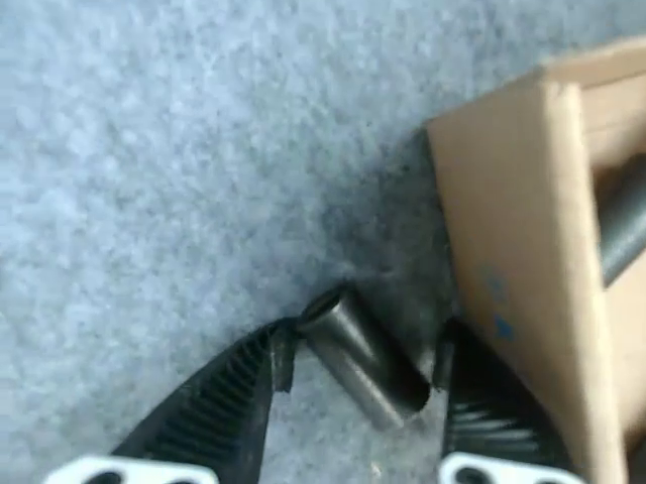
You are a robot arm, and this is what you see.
### How long is the black sleeve from one end to the other? Give it in cm. Roughly is fine.
3

### The grey desk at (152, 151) or the cardboard box: which one is nearer the camera?
cardboard box

### What distance separates the black sleeve from the camera? Give it in cm. Roughly is fine.
10

